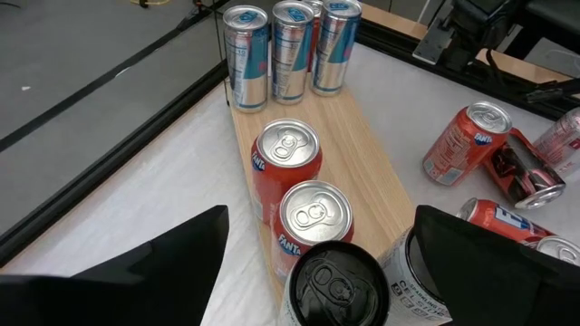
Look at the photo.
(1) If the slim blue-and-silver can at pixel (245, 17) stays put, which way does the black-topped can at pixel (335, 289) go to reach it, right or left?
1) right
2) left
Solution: 2) left
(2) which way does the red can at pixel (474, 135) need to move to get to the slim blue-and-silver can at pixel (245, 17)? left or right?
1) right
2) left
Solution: 2) left
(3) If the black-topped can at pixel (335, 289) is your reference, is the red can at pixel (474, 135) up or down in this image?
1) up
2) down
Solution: 1) up
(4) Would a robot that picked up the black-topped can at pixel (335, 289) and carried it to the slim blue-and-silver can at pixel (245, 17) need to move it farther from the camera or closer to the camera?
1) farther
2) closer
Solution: 1) farther
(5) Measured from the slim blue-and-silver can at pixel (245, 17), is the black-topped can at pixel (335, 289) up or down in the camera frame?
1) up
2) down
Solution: 2) down
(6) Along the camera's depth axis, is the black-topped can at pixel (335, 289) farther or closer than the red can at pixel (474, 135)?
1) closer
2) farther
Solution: 1) closer
